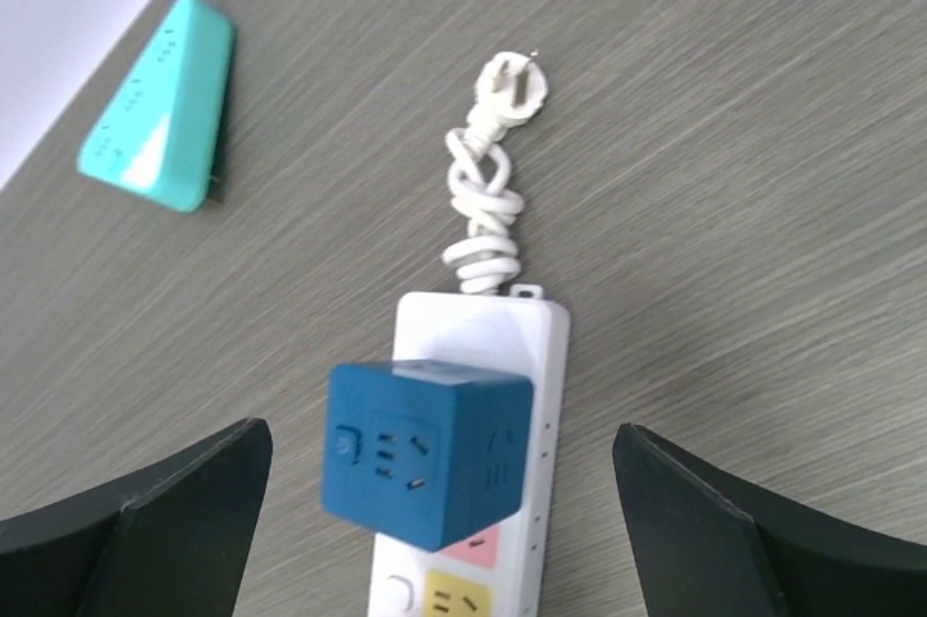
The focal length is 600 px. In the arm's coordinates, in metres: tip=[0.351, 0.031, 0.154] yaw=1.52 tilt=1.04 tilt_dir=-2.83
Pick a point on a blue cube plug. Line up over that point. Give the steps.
Blue cube plug: pixel (420, 448)
Going straight down, the gripper lands at: (606, 423)
Offset right in the image: about -0.038 m
Offset up in the image: about -0.007 m
Image right, in the arm's axes = (cos(yaw), sin(yaw)) = (cos(1.52), sin(1.52)) = (0.051, 0.999)
Image up, in the arm's axes = (-sin(yaw), cos(yaw)) = (-0.999, 0.051)
Move = offset right * image right + offset up * image up = -0.038 * (0.051, 0.999) + (-0.007) * (-0.999, 0.051) = (0.005, -0.038) m
Target = tip + move = (0.351, 0.031) + (0.005, -0.038) = (0.356, -0.007) m
Length of the move = sqrt(0.005^2 + (-0.038)^2) = 0.038 m
Lined up before moving (within 0.02 m)? 0.038 >= 0.02, so no
